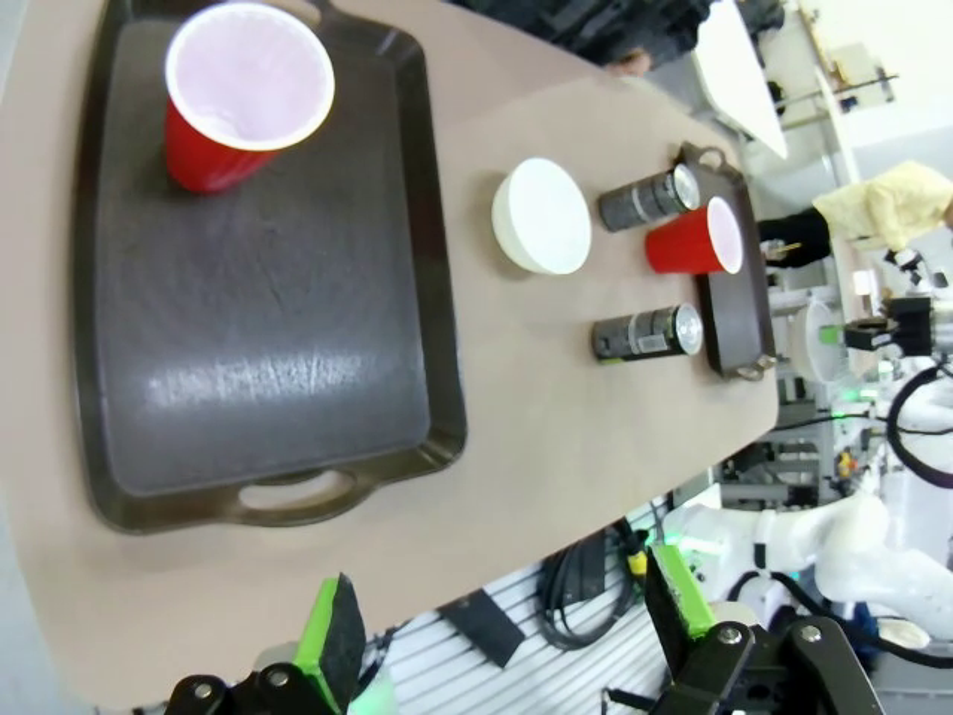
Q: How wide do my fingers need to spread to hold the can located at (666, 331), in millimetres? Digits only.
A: 45
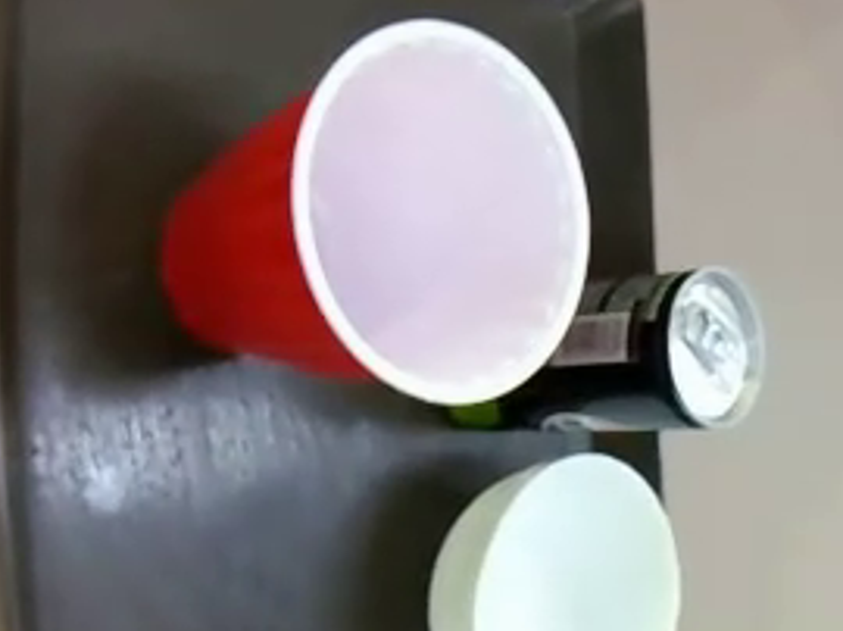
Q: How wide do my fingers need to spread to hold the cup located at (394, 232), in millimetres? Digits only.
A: 110
